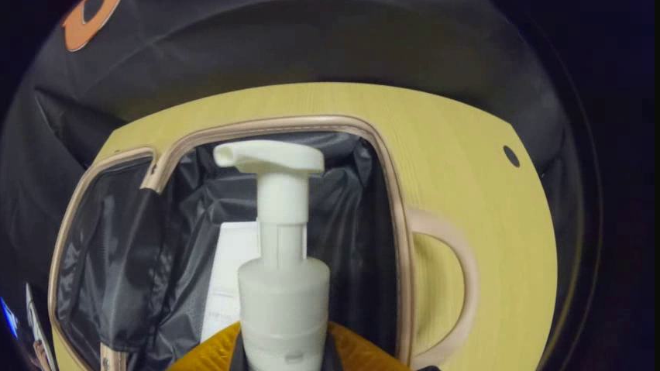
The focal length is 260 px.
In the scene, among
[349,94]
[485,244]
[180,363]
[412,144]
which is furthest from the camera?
[349,94]

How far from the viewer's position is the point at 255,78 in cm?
47.0

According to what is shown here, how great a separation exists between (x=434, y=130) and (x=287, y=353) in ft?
1.220

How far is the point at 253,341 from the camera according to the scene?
3.13 inches

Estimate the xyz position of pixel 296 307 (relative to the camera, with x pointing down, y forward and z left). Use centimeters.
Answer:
(4.9, 8.0, 1.1)

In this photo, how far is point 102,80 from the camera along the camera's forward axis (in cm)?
29.6

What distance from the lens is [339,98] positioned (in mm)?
418

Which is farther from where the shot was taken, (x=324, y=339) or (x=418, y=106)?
(x=418, y=106)

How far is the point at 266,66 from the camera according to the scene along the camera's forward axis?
0.455 meters

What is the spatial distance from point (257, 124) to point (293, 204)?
0.197 m

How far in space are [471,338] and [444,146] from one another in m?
0.273

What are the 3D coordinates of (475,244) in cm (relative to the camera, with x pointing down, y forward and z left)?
(6.3, 25.0, -16.8)

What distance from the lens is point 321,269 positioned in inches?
3.69

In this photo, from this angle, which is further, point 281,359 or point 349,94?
point 349,94

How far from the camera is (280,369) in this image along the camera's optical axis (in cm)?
7.6

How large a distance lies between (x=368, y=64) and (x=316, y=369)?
529 millimetres

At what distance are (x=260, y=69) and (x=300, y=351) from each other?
52.7cm

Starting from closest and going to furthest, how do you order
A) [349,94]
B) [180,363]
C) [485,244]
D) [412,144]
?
[180,363]
[485,244]
[412,144]
[349,94]

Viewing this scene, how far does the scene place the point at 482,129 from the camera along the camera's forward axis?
37.0 centimetres

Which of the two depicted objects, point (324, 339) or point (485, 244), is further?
point (485, 244)

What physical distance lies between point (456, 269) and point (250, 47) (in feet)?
1.709

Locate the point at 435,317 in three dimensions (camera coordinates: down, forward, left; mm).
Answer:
(135, 203, -111)

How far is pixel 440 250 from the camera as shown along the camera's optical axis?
0.247m
